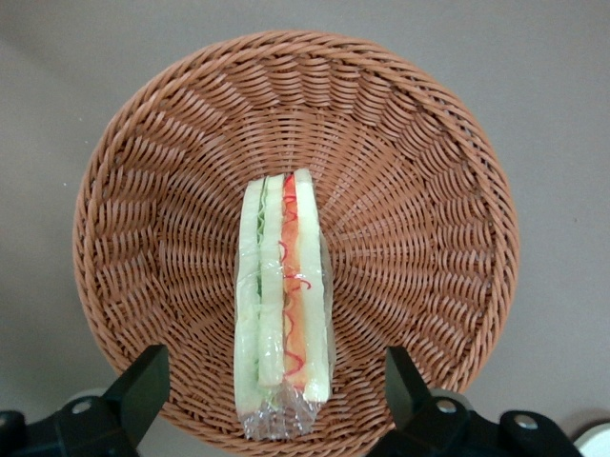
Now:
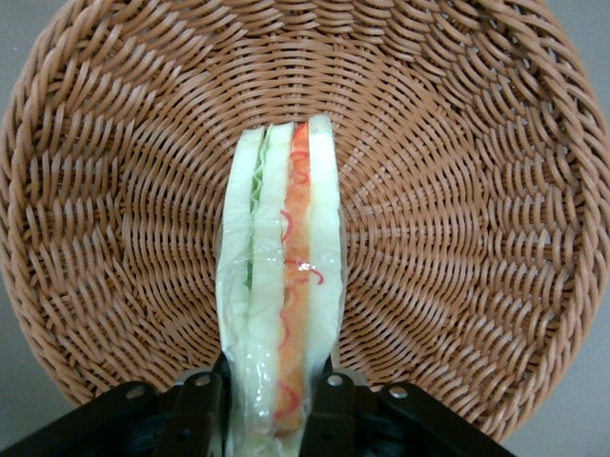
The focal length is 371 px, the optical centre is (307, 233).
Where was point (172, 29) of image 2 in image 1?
[199, 109]
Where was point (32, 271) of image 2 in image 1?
[98, 285]
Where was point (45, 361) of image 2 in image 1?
[106, 351]
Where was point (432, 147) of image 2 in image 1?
[391, 188]
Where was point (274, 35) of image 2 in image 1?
[272, 108]
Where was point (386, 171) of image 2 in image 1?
[357, 208]
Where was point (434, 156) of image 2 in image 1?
[393, 195]
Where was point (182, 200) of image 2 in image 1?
[205, 230]
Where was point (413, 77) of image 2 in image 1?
[376, 137]
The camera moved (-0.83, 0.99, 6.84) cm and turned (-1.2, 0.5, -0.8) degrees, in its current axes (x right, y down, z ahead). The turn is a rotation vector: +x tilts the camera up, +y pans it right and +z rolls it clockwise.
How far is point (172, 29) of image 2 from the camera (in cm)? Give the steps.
Match in image 1: (199, 109)
Lens distortion: small
Corrected for the turn = (199, 109) rotated by (1.2, -0.5, 0.8) degrees = (196, 98)
Parallax in y = 98 − 29 = 69 px
Pixels from centre = 98 − 233 = -135 px
Depth = (focal length × move down − pixels from centre × move ahead) / parallax = (371 × 0.99 − (-135) × 6.84) / 69 = (367.29 − (-923.4)) / 69 = 1290.69 / 69 = 18.7 cm
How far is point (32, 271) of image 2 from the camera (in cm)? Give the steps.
Match in image 1: (98, 285)
Lens distortion: small
Corrected for the turn = (98, 285) rotated by (1.2, -0.5, 0.8) degrees = (94, 274)
Parallax in x = 94 − 32 = 62 px
Pixels from centre = 94 − 307 = -213 px
Depth = (focal length × move right − pixels from centre × move ahead) / parallax = (371 × (-0.83) − (-213) × 6.84) / 62 = (-307.93 − (-1456.92)) / 62 = 1148.99 / 62 = 18.5 cm
